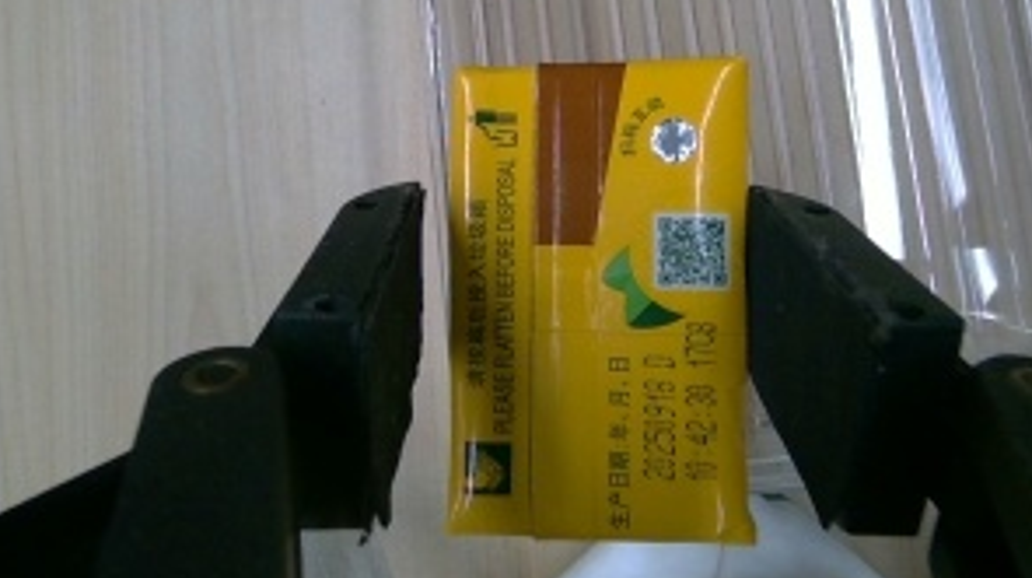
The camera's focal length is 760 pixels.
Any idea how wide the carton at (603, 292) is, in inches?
1.3 in
